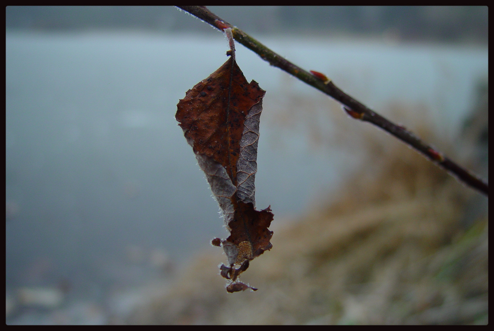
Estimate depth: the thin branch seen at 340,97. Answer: 10.8 cm from the camera.
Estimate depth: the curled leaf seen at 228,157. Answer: 8.7 cm from the camera.
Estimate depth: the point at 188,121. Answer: 8.5 cm from the camera.
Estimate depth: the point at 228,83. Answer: 8.8 cm from the camera.
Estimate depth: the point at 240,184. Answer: 8.5 cm from the camera.
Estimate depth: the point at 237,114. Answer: 8.9 cm from the camera.
